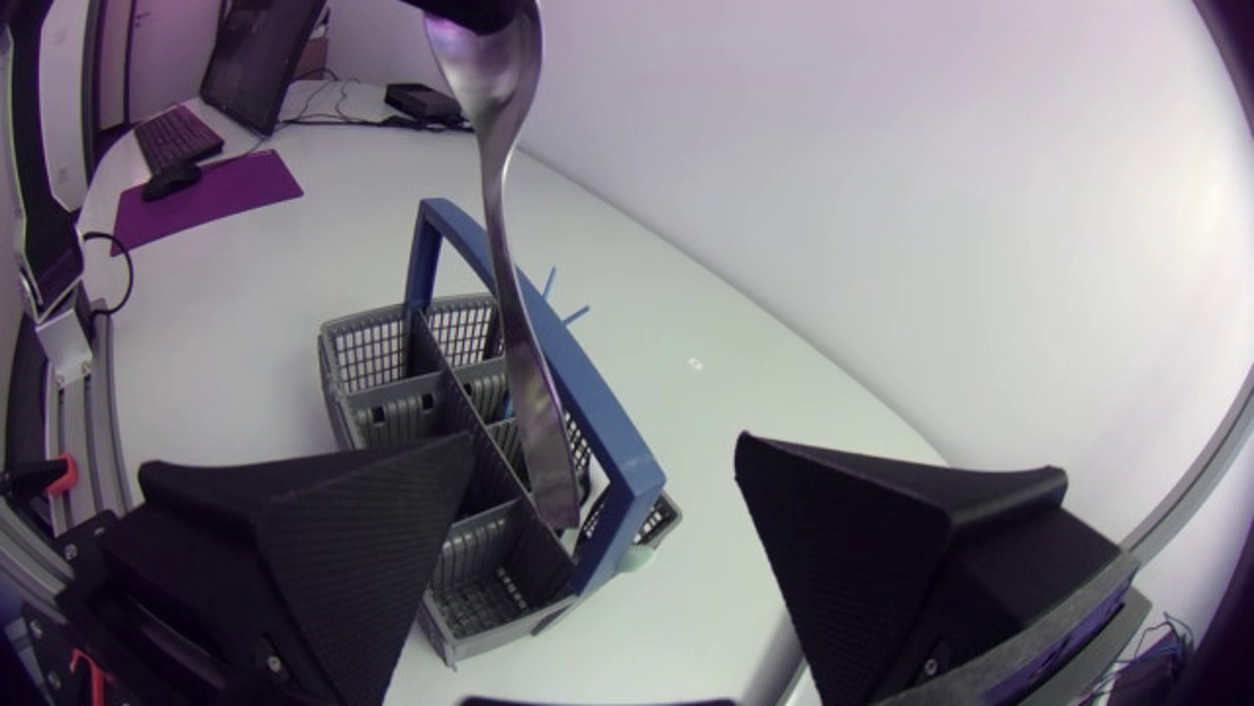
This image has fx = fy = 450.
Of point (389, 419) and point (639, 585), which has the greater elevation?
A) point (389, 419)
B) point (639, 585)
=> A
